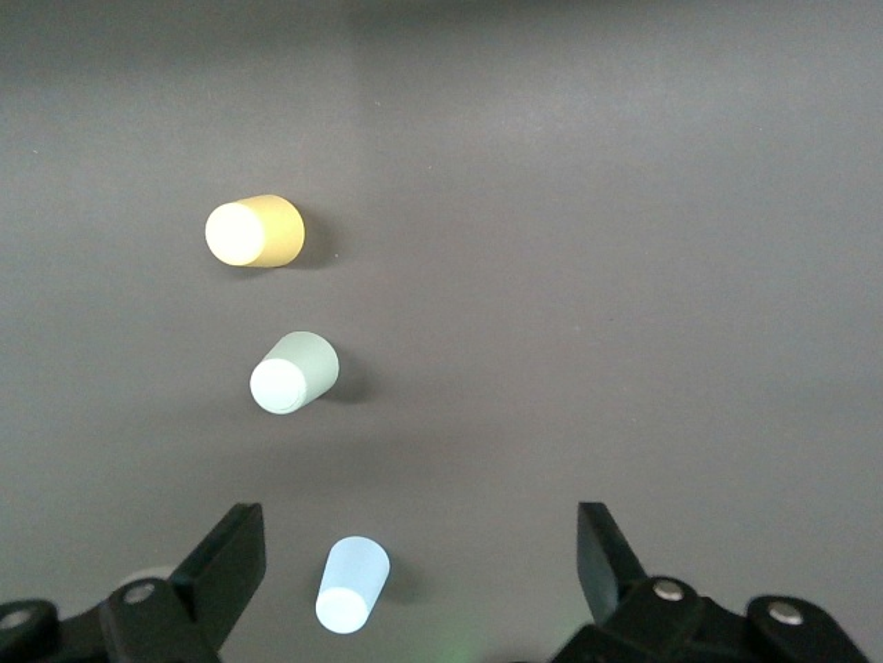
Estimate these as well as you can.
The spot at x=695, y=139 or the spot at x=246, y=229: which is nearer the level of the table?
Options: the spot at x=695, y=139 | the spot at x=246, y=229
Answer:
the spot at x=695, y=139
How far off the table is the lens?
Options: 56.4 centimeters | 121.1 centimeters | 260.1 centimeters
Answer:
56.4 centimeters
